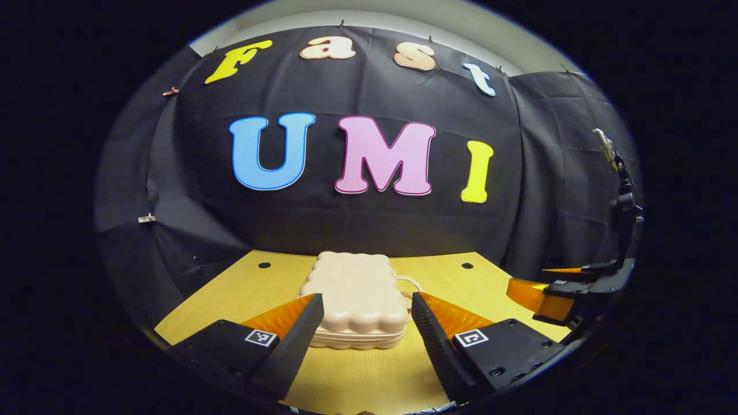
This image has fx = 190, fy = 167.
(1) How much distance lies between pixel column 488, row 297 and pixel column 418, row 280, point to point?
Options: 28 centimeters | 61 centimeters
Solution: 28 centimeters
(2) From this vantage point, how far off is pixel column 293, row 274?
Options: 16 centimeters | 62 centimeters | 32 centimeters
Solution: 62 centimeters
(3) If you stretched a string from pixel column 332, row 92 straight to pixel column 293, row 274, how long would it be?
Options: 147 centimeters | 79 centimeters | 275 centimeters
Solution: 79 centimeters
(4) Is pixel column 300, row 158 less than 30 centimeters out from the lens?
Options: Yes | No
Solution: No
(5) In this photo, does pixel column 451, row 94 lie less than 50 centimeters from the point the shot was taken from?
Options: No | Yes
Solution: No
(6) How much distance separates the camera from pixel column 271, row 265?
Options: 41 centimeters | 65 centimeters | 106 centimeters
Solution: 65 centimeters
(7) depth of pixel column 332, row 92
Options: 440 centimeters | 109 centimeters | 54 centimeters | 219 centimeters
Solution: 54 centimeters
